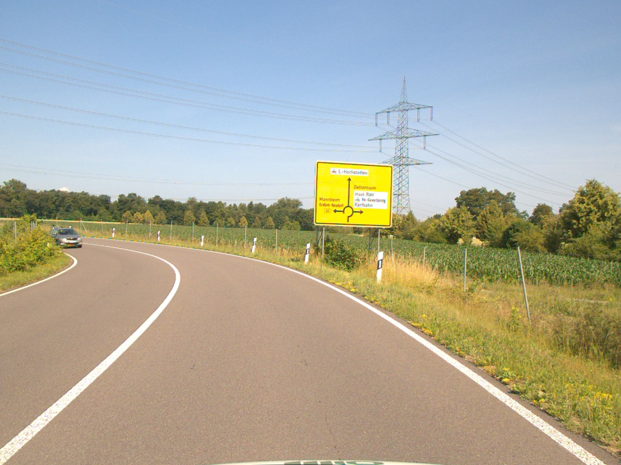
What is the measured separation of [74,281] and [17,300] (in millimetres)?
5336

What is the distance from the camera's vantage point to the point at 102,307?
41.4ft

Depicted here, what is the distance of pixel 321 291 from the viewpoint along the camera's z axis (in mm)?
16033

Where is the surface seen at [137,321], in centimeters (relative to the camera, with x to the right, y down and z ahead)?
(-298, 147, 1079)

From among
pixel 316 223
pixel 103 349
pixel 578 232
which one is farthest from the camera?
pixel 578 232

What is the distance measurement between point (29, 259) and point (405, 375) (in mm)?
19350

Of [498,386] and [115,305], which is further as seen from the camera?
[115,305]

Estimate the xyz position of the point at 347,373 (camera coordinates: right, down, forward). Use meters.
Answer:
(0.41, 1.47, 6.87)

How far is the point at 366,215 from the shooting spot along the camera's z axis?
1074 inches

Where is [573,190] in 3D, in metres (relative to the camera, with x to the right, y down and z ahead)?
(25.55, -3.93, 61.32)

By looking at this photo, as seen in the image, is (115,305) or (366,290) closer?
(115,305)

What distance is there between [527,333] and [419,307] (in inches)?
97.5

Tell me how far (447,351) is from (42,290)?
40.5 ft

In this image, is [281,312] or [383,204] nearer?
[281,312]

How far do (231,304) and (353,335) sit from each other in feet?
14.7

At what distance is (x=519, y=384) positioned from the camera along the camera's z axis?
6.10m

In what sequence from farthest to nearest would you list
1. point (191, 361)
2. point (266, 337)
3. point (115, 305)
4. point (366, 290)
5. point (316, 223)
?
1. point (316, 223)
2. point (366, 290)
3. point (115, 305)
4. point (266, 337)
5. point (191, 361)

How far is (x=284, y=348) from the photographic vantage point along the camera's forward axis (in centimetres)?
825

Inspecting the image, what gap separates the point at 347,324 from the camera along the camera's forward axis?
1046 centimetres

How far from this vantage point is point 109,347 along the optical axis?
8232mm

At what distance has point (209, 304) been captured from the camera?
13.3 meters

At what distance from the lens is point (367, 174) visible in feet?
89.3

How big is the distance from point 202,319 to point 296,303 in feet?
9.00
